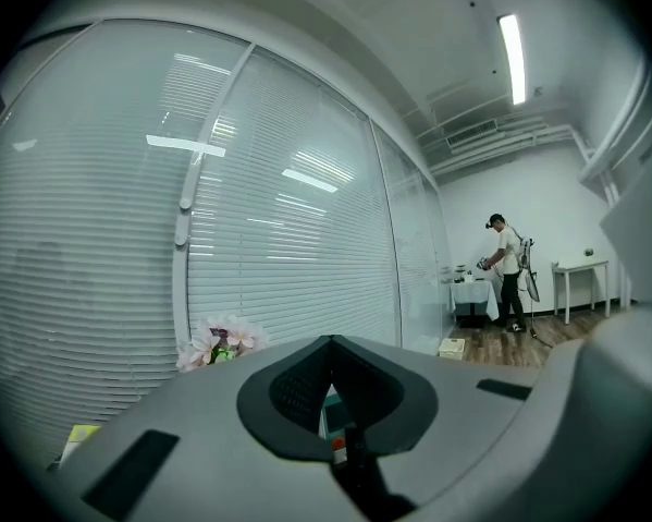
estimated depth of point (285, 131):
24 inches
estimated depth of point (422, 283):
52 inches
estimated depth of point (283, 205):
23 inches
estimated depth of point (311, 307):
24 inches
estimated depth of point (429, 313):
54 inches
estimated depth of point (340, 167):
32 inches
